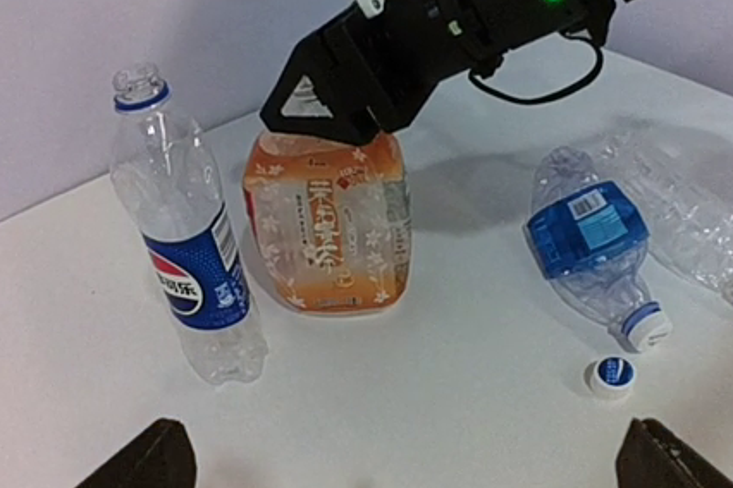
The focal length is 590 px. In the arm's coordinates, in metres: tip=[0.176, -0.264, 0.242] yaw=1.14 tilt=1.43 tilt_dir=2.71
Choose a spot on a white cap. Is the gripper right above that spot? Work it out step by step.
White cap: at (608, 377)
Going straight down, the gripper lands: below the picture
Gap right in the picture ≈ 0.134 m
Gap up in the picture ≈ 0.171 m
Picture right, in the arm's axes = (cos(yaw), sin(yaw)) = (cos(1.14), sin(1.14)) = (0.418, 0.909)
Picture up, in the arm's axes = (-sin(yaw), cos(yaw)) = (-0.909, 0.418)
Move = gap right × picture right + gap up × picture up = 0.134 × (0.418, 0.909) + 0.171 × (-0.909, 0.418) = (-0.099, 0.193) m
New position = tip + move = (0.176, -0.264) + (-0.099, 0.193) = (0.077, -0.071) m
Length of the move = √((-0.099)² + 0.193²) = 0.217 m
Lined up (within 0.02 m)? 0.217 ≥ 0.02, so no
